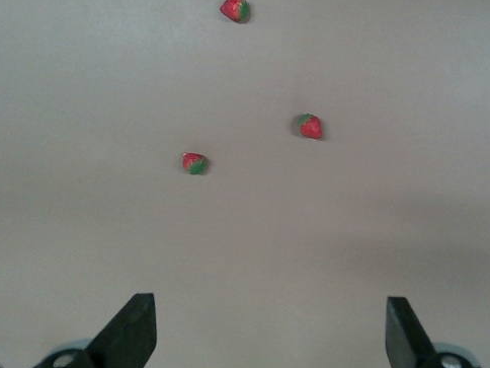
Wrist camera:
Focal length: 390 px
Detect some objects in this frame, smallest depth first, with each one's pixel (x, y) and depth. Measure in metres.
1. red strawberry: [310, 125], 0.557 m
2. red strawberry: [193, 163], 0.571 m

